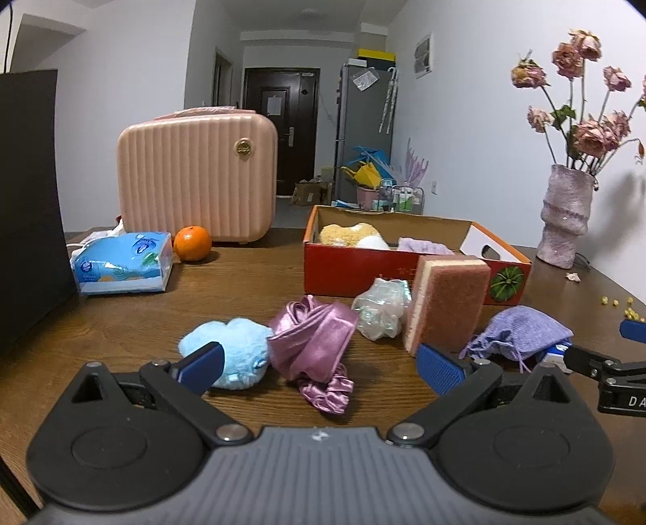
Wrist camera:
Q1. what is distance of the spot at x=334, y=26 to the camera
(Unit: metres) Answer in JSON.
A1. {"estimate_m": 3.223}

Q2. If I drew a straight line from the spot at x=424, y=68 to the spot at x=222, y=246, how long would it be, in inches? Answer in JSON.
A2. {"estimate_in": 86.7}

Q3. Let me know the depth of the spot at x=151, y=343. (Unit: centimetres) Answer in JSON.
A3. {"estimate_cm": 27.4}

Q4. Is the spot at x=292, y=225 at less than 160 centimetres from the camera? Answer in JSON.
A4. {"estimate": false}

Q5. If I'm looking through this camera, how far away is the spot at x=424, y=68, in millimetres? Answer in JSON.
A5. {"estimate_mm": 1833}

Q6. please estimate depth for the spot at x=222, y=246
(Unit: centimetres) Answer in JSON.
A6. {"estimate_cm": 53.7}

